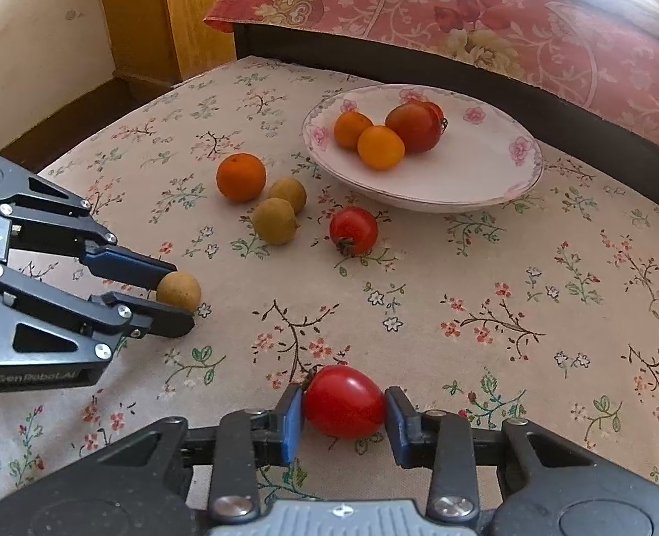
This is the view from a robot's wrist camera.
| the small table @ (591,310) depth (from camera) | 19.2 cm |
| more distant of the red floral cover @ (515,22) / the red tomato @ (344,401) | the red floral cover |
| the wooden post @ (147,17)/the point at (264,76) closer to camera | the point at (264,76) |
| deeper of the point at (309,109) and the point at (288,400) | the point at (309,109) |
| Distance (the point at (179,202), the red floral cover @ (515,22)) | 34.5 cm |
| line length the wooden post @ (147,17) to the point at (253,175) | 82.4 cm |
| distance from camera to the point at (179,202) | 27.0 cm |
